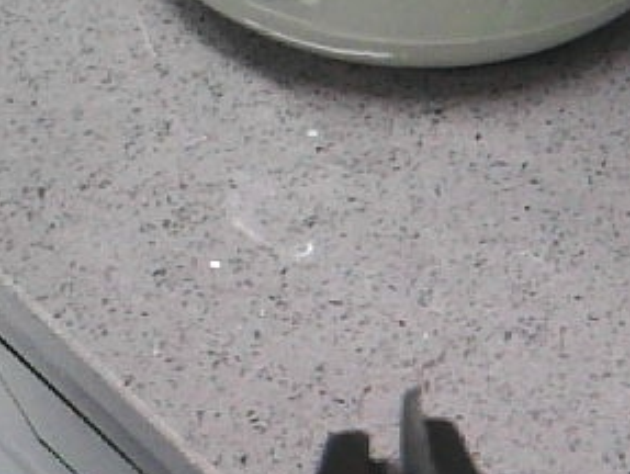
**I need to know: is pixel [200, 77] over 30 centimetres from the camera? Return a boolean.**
true

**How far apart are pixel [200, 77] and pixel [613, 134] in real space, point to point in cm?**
15.2 centimetres

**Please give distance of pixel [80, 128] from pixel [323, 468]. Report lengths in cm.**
30.4 centimetres

